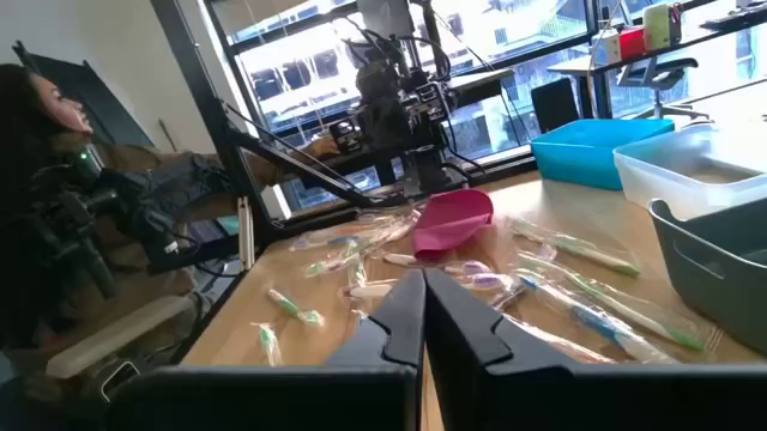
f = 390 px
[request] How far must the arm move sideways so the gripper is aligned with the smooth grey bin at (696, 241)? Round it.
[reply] Right 8 inches.
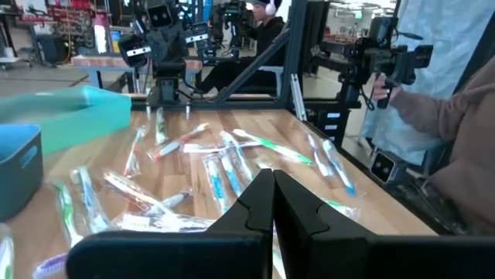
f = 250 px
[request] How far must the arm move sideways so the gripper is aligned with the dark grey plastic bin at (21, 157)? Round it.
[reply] Left 12 inches.
